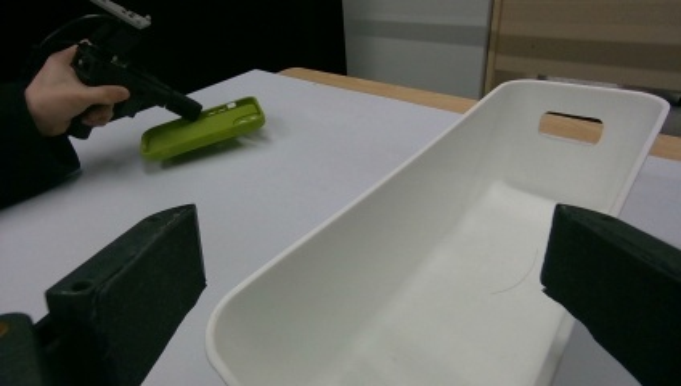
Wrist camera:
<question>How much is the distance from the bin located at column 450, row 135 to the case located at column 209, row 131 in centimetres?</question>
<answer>32.6cm</answer>
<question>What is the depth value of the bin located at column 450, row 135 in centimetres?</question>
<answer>21.6cm</answer>
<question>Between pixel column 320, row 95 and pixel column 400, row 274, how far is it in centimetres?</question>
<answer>40.6cm</answer>
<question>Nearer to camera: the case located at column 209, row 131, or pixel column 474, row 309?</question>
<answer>pixel column 474, row 309</answer>
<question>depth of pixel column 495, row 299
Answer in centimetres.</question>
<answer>21.7cm</answer>
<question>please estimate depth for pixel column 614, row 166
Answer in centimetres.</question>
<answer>24.6cm</answer>
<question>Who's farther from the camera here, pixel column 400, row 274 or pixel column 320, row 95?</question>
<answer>pixel column 320, row 95</answer>
